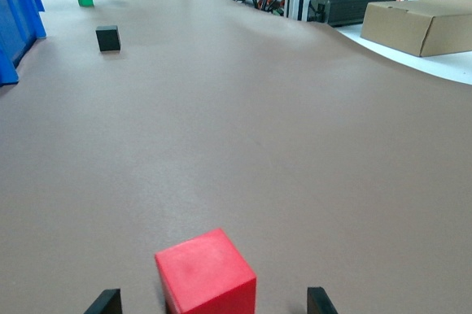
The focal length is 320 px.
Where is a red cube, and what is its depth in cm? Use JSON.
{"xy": [209, 282], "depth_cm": 13.5}
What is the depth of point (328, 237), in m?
0.199
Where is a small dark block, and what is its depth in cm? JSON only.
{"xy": [107, 35], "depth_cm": 54.4}
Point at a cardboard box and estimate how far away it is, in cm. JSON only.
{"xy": [437, 26], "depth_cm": 53.1}
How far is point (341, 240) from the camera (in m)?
0.197
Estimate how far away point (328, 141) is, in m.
0.298
